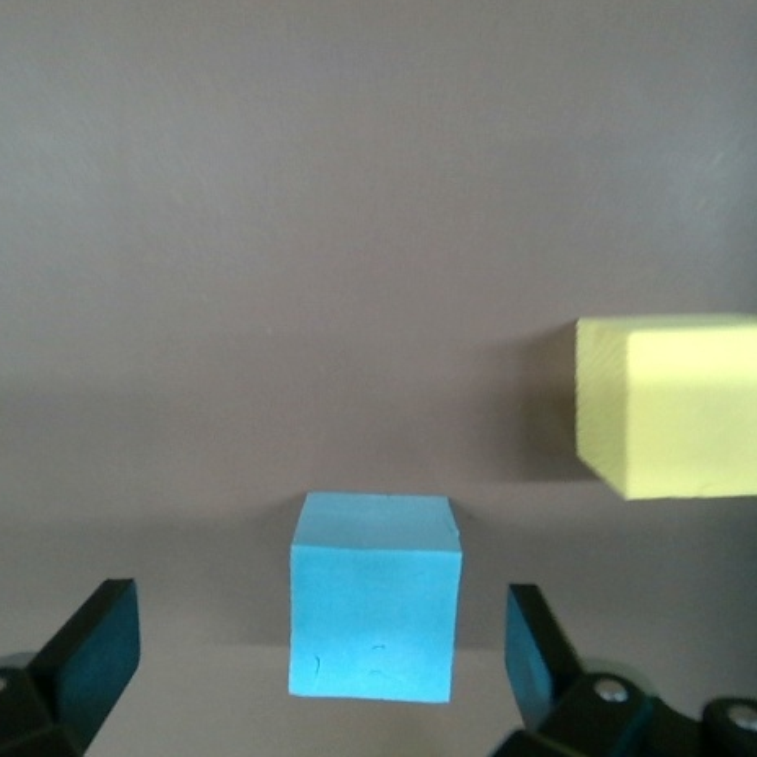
- width across the sky-blue block at (x=374, y=560): 2.3 inches
- the sky-blue block at (x=374, y=560) observed depth: 8.7 inches
